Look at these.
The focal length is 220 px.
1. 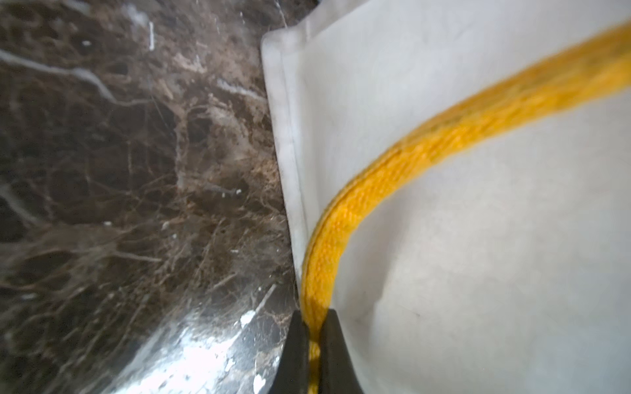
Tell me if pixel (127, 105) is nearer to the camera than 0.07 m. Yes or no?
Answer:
No.
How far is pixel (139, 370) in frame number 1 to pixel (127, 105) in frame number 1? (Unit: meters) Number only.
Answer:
0.109
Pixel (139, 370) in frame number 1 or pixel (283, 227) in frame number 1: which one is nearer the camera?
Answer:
pixel (139, 370) in frame number 1
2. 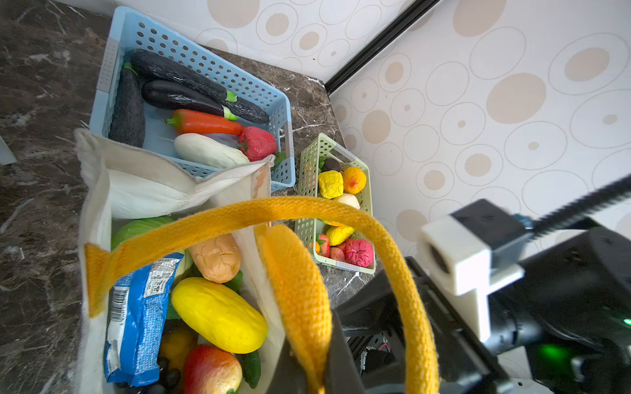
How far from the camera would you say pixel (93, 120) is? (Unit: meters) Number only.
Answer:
0.251
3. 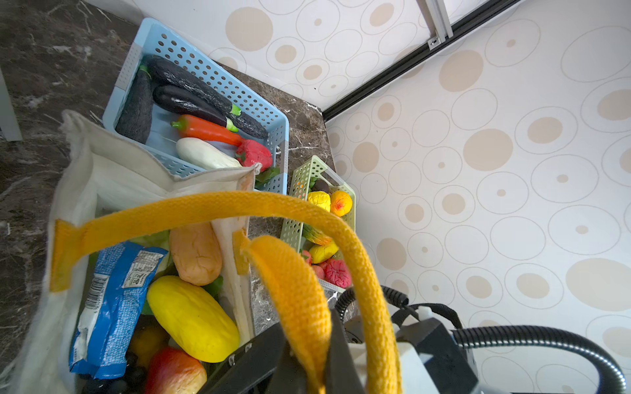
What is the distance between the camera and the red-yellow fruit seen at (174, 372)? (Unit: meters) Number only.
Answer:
0.247
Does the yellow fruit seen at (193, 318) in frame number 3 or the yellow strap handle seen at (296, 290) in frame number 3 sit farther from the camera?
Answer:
yellow fruit
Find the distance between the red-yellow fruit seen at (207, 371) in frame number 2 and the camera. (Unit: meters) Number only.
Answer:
0.248
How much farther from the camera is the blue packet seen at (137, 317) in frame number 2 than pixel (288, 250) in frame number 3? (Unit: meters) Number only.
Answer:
0.137
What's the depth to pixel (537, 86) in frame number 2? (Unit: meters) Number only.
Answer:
0.498
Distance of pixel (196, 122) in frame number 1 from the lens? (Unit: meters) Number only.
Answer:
0.116
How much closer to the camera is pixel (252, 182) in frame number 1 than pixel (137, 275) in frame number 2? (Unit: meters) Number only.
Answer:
0.091
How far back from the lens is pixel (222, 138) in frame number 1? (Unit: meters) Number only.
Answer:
0.126
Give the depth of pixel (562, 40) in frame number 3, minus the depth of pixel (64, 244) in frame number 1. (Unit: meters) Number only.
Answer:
0.423
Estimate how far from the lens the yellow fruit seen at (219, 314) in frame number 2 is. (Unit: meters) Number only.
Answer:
0.253
